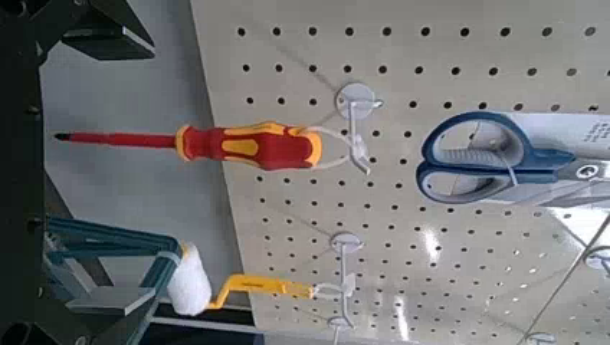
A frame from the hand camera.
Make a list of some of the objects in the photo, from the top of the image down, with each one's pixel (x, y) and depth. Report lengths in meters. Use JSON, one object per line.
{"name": "white hook", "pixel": [356, 101], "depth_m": 0.269}
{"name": "red yellow screwdriver", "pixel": [265, 145], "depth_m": 0.202}
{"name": "blue scissors", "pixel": [498, 170], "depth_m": 0.194}
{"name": "beige pegboard", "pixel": [429, 272], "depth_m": 0.387}
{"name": "yellow paint roller", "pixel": [189, 289], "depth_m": 0.315}
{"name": "white hook", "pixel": [337, 322], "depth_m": 0.467}

